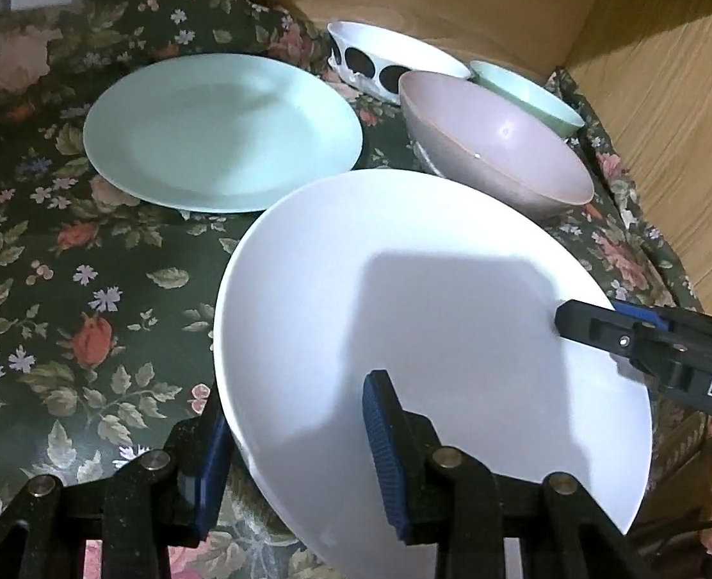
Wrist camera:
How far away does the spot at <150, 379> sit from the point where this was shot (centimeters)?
Approximately 13.3 cm.

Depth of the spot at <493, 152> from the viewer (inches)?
12.0 in from the camera.

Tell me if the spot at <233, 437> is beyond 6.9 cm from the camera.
Yep

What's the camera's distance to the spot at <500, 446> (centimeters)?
I'd say 14.0 cm.

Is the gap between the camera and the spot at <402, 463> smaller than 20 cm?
Yep

